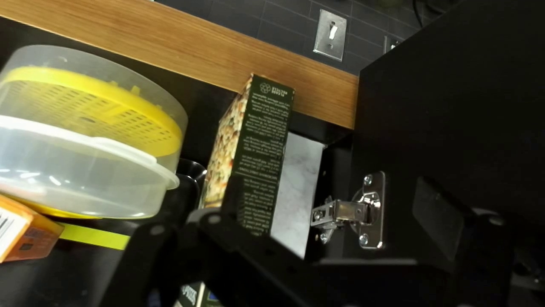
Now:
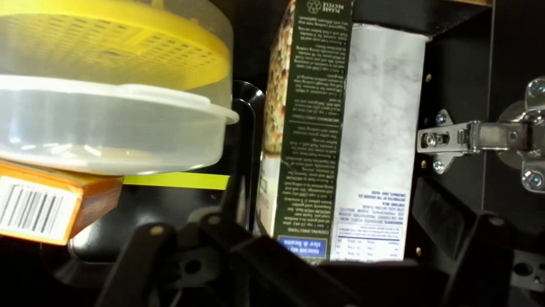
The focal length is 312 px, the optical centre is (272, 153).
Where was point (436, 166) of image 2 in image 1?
[322, 237]
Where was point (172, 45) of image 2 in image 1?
[139, 121]
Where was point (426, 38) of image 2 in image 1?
[323, 145]
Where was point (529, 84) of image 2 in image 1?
[365, 177]
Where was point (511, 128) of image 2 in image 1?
[358, 206]
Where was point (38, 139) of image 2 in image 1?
[14, 165]
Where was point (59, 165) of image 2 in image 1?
[21, 191]
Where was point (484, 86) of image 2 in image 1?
[349, 179]
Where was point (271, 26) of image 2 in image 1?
[218, 118]
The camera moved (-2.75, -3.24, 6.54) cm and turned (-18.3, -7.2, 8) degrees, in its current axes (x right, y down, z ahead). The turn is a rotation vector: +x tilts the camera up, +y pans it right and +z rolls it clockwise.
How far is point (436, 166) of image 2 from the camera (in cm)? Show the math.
In image 1: (322, 237)
Lens distortion: small
Without the rotation = (322, 237) rotated by (18.3, 7.2, -8) degrees = (366, 126)
Shift in x = 366 - 436 = -70 px
Pixels from centre = 366 - 272 = 94 px
Depth = (focal length × move right - pixels from centre × move ahead) / shift = (312 × (-2.75) - 94 × 6.54) / (-70) = (-858 - 614.76) / (-70) = -1472.76 / (-70) = 21.0 cm
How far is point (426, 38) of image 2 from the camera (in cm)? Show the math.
In image 1: (323, 145)
Lens distortion: small
Without the rotation = (323, 145) rotated by (18.3, 7.2, -8) degrees = (360, 28)
Shift in x = 360 - 426 = -66 px
Pixels from centre = 360 - 272 = 88 px
Depth = (focal length × move right - pixels from centre × move ahead) / shift = (312 × (-2.75) - 88 × 6.54) / (-66) = (-858 - 575.52) / (-66) = -1433.52 / (-66) = 21.7 cm
